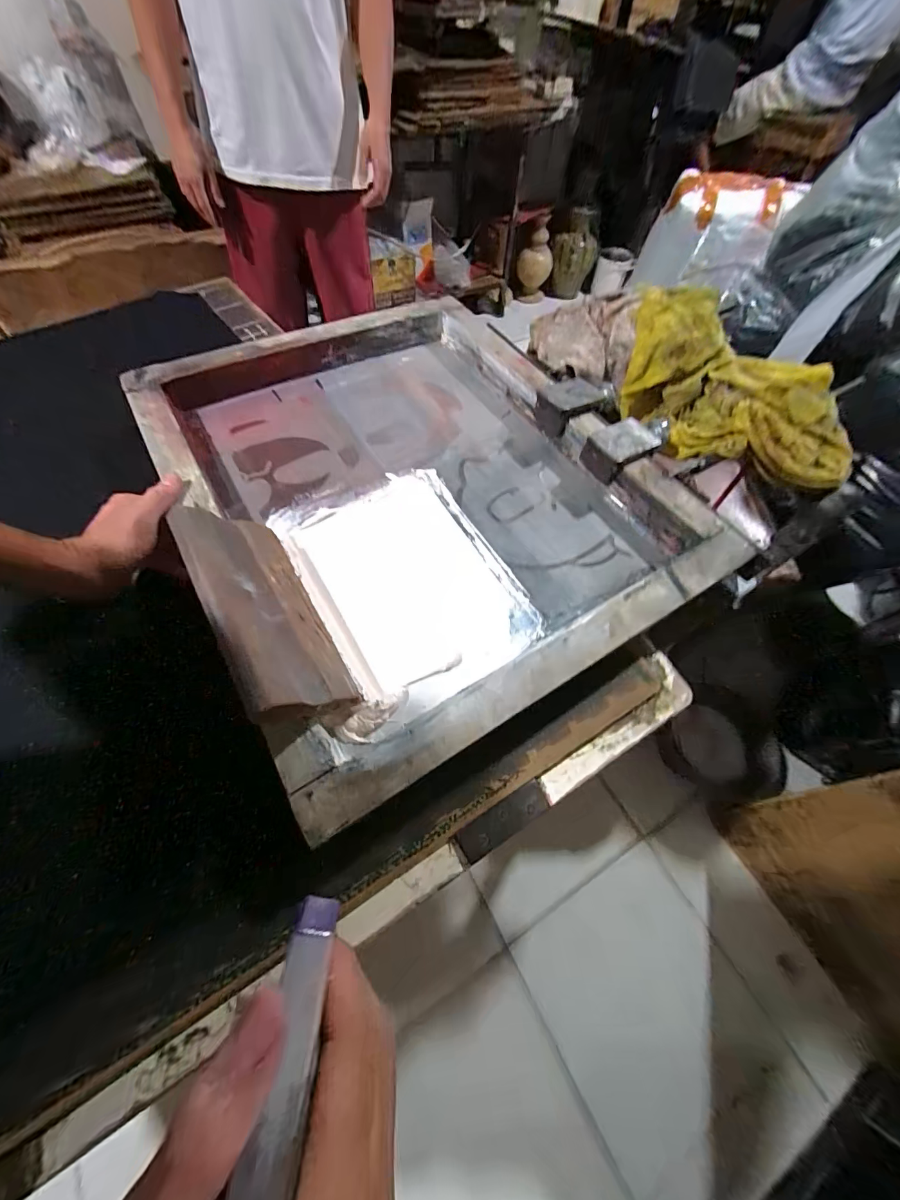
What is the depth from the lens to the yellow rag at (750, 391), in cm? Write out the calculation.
Edges: (617, 392), (853, 451)
Physical size parallel to the image plane ≈ 31.0 cm
Apparent size = √((853 − 617)² + (451 − 392)²) = 243 px
Focal length ≈ 390 px
Distance = focal length × physical size / apparent size = 390 × 31.0 / 243 = 49.8 cm
